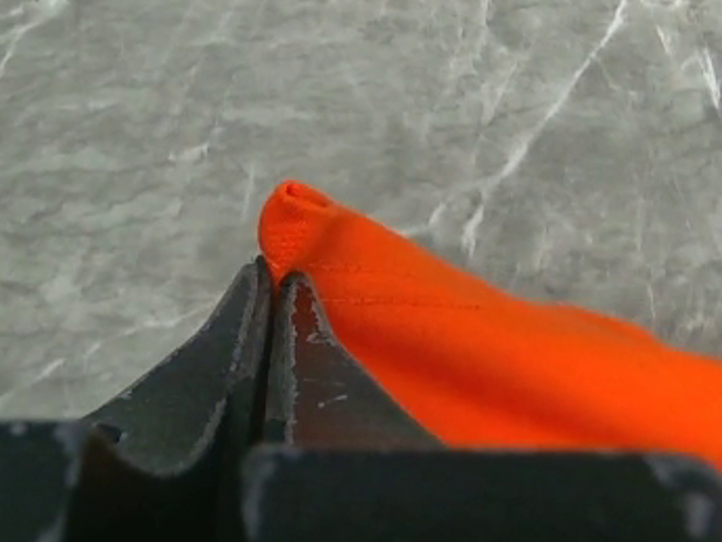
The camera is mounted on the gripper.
**How far off is the spot at [461, 329] from the spot at [350, 421]?
A) 40.2 cm
B) 18.4 cm**
B)

**Report the depth value at the spot at [461, 329].
A) 13.4 cm
B) 51.9 cm
C) 102.3 cm
D) 26.4 cm**
D)

**What's nearer the camera in this picture, the spot at [350, 421] or the spot at [704, 511]?
A) the spot at [350, 421]
B) the spot at [704, 511]**
B)

**Who's closer to the camera, the spot at [513, 390] or the spot at [589, 281]?
A) the spot at [589, 281]
B) the spot at [513, 390]**
B)

**distance camera the spot at [511, 289]
A) 5.8 cm
B) 10.5 cm
C) 19.0 cm
D) 34.3 cm**
D)

**Find the depth of the spot at [321, 91].
A) 36.1 cm
B) 18.3 cm**
A)

**How distant is the spot at [704, 511] from the spot at [513, 390]?
A) 2.9 cm
B) 12.0 cm
C) 5.9 cm
D) 24.2 cm**
D)

